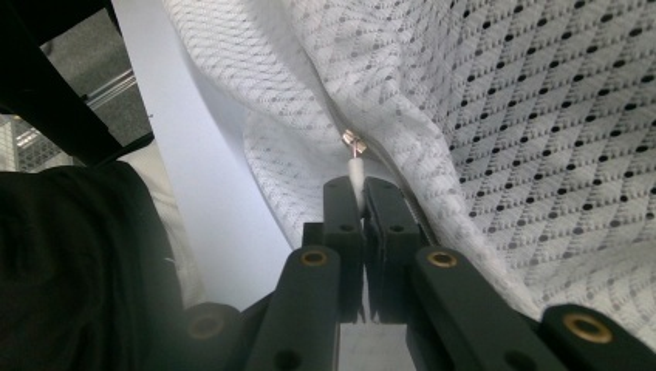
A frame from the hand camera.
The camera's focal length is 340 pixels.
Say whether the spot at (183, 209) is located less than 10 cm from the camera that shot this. Nope.
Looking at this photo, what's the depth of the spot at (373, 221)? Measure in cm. 8.7
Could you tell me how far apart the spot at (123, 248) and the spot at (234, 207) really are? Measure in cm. 14.1
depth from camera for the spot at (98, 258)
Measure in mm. 244
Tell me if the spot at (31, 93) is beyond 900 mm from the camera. Nope.
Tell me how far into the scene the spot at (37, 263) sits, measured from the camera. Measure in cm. 23.3
